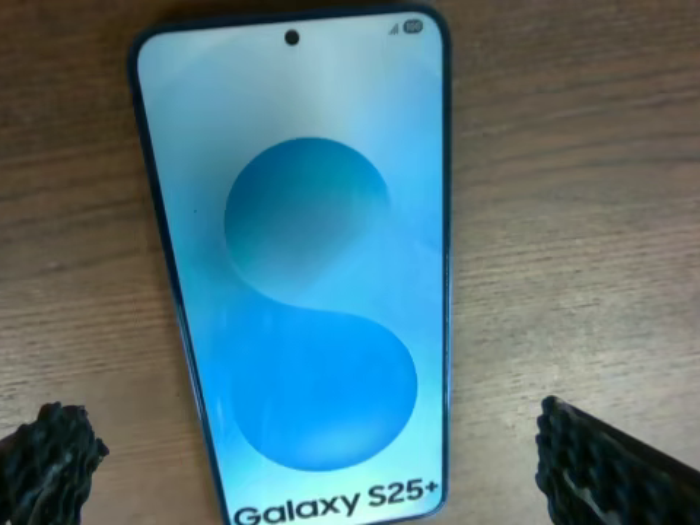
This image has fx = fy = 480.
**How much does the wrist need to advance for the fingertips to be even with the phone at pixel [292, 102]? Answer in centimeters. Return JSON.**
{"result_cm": 4.6}

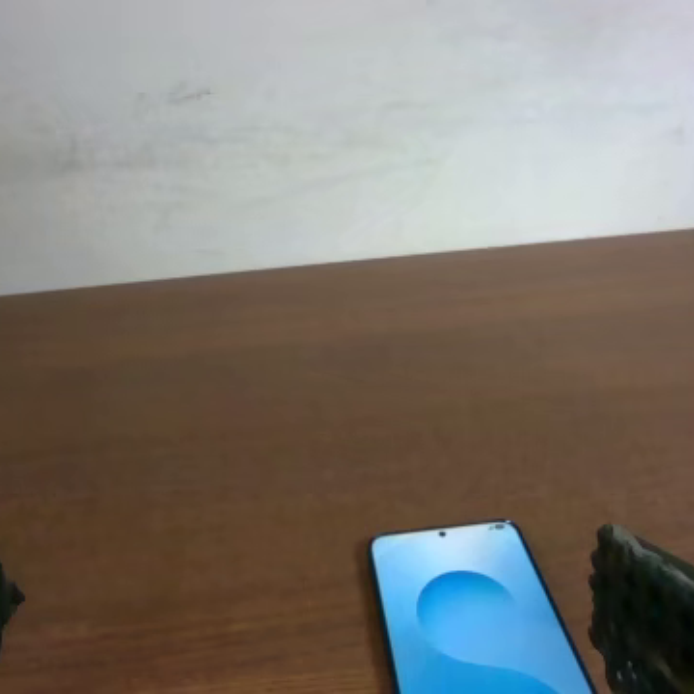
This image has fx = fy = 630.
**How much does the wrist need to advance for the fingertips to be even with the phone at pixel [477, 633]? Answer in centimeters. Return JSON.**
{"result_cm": 11.2}

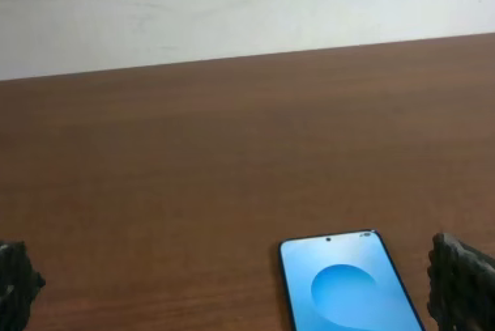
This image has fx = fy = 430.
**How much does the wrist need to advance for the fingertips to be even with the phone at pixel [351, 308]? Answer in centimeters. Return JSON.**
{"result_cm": 11.1}

